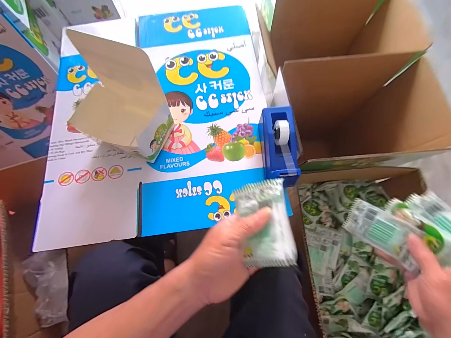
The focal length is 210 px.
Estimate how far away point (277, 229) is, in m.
0.26
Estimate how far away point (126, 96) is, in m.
0.32
